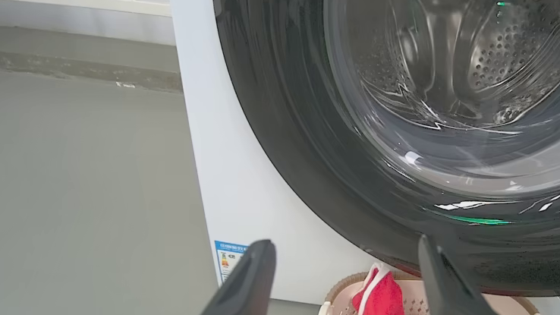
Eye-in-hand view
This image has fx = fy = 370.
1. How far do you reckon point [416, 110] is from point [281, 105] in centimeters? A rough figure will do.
14 centimeters.
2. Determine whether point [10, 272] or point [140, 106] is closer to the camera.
Point [10, 272].
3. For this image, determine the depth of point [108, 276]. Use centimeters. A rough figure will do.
64 centimeters.
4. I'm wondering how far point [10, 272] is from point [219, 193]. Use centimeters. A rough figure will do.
41 centimeters.
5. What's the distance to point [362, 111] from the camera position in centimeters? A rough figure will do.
38 centimeters.
